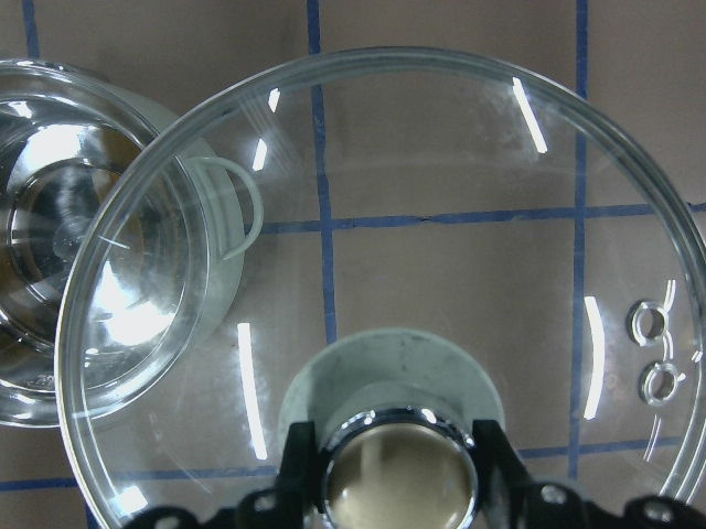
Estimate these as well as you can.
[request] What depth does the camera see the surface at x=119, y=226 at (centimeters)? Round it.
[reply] 19 centimeters
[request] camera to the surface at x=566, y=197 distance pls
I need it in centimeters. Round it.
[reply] 47 centimeters
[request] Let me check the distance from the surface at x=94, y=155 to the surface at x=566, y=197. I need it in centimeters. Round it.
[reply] 41 centimeters
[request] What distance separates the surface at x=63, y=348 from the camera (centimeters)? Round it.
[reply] 19 centimeters
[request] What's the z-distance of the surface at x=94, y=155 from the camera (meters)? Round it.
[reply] 0.40 meters
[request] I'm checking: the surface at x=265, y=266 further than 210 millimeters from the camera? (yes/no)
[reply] yes
